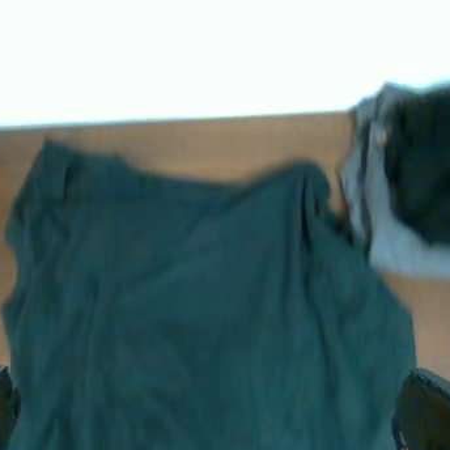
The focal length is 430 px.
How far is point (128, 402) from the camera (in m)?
0.553
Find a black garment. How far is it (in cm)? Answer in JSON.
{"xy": [211, 327], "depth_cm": 56.9}
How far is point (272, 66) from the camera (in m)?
0.593
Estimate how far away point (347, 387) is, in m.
0.498
